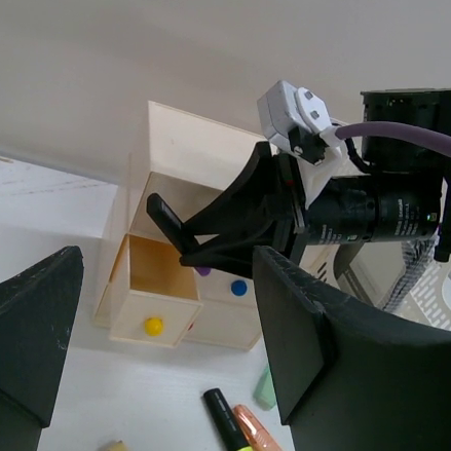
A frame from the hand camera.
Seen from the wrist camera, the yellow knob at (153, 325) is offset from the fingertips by 2.0 cm to the left.
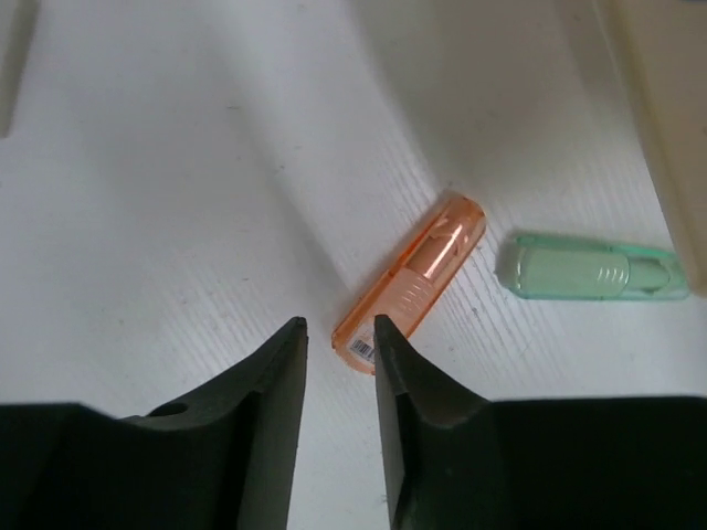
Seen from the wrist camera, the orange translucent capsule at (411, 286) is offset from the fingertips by 2.8 cm to the right.
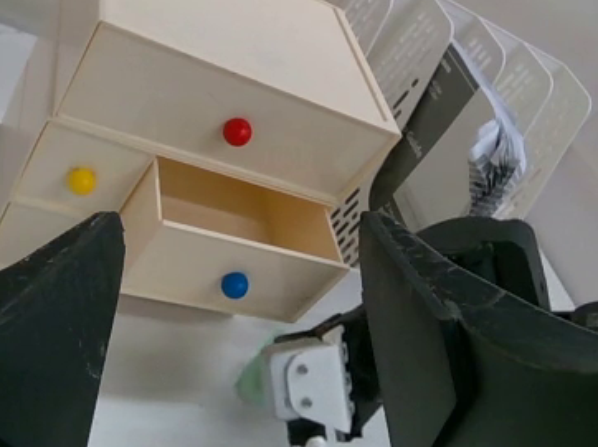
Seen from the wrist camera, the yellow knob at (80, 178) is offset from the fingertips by 11.5 cm to the left.
